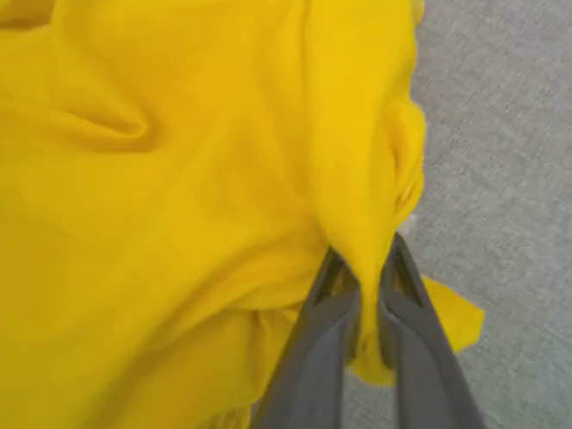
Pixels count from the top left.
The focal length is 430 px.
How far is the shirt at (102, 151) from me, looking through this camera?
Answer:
12.9 cm
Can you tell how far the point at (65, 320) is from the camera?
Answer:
11.5 cm
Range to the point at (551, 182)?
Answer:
12.1 cm
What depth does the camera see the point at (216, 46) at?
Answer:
12.6 cm
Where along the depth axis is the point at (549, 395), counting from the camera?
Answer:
11.0 cm
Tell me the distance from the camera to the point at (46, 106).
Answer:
13.5 cm
